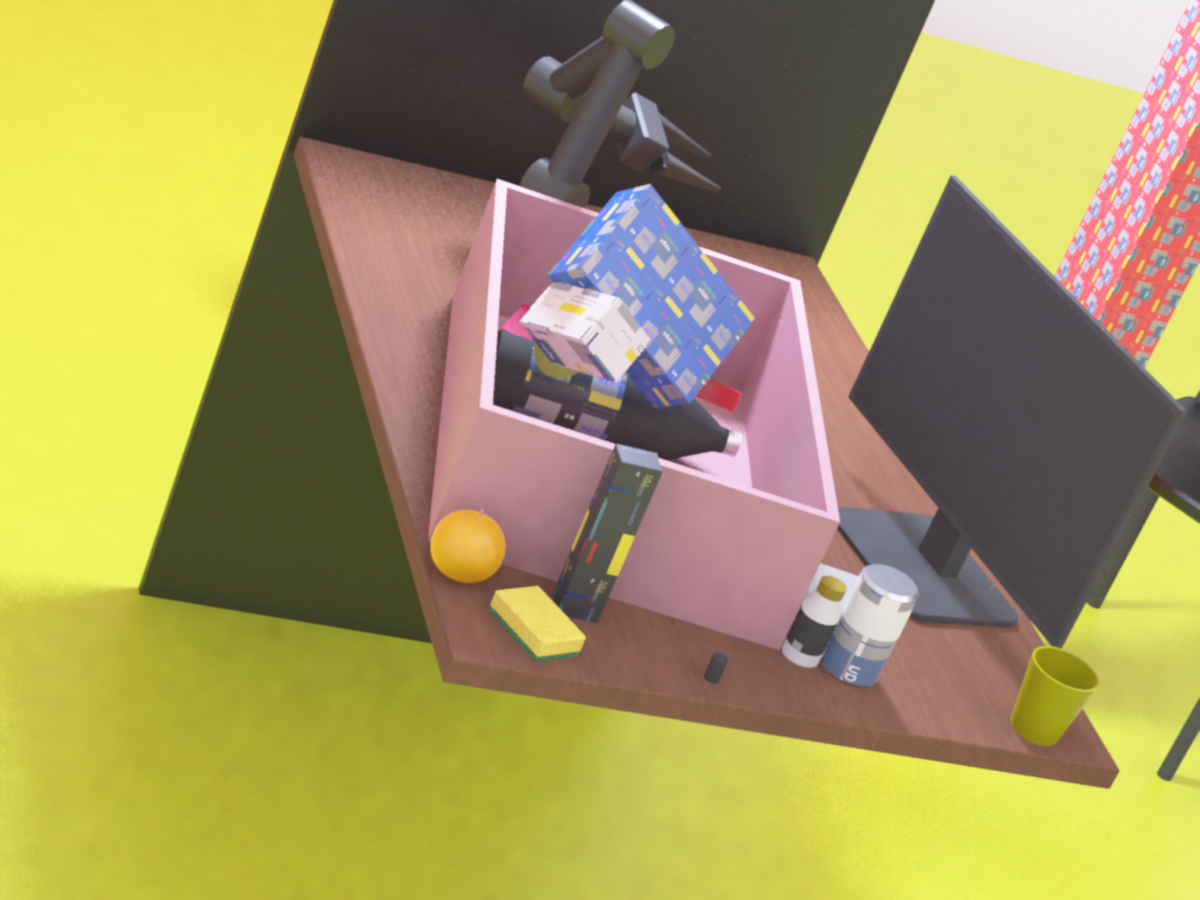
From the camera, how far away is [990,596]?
3.15 meters

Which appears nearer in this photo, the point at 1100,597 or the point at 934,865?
the point at 934,865

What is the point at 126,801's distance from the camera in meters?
3.53

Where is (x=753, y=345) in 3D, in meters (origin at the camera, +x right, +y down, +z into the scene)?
(0.193, -0.132, 3.364)

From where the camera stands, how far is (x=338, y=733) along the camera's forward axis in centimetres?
382.5

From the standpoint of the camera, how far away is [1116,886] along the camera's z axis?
4.22 meters

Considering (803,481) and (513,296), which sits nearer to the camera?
(803,481)

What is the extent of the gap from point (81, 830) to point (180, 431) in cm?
107.9

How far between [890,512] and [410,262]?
687 mm

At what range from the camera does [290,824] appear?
3.61 m

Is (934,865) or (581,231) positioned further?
(934,865)

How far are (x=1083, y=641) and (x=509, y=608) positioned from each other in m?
2.40

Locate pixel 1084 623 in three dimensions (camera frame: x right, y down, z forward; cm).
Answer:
(90.0, 32.2, 495.8)

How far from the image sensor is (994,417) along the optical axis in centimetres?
306.4

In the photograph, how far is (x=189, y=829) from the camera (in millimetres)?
3523

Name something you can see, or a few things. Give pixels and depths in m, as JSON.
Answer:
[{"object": "cap", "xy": [716, 668], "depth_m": 2.767}, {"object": "sponge", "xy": [536, 624], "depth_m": 2.701}]

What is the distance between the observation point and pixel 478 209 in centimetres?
360.6

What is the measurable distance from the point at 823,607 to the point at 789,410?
35.2cm
